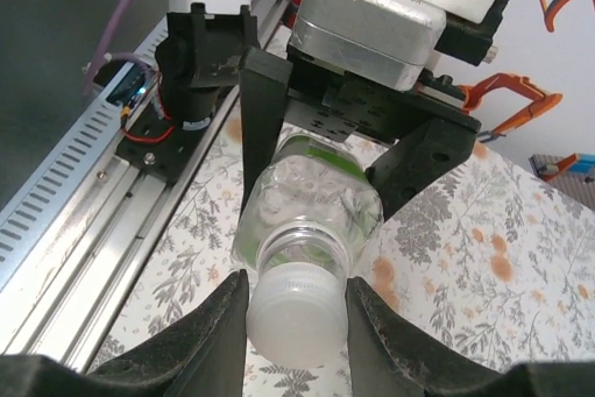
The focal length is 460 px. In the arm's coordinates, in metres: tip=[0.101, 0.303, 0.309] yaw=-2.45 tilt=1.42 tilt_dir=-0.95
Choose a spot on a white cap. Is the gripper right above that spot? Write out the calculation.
White cap: at (297, 313)
Spot straight below the gripper: (298, 286)
Error right in the picture ≈ -0.002 m
Error up in the picture ≈ -0.012 m
Picture right, in the arm's axes = (cos(yaw), sin(yaw)) = (cos(-2.45), sin(-2.45)) = (-0.770, -0.638)
Picture up, in the arm's axes = (-sin(yaw), cos(yaw)) = (0.638, -0.770)
Move = error right · picture right + error up · picture up = -0.002 · (-0.770, -0.638) + (-0.012) · (0.638, -0.770) = (-0.006, 0.011) m
New position = tip + move = (0.101, 0.303) + (-0.006, 0.011) = (0.095, 0.314) m
Length of the move = √((-0.006)² + 0.011²) = 0.013 m
Lined up (within 0.02 m)? 0.013 < 0.02, so yes
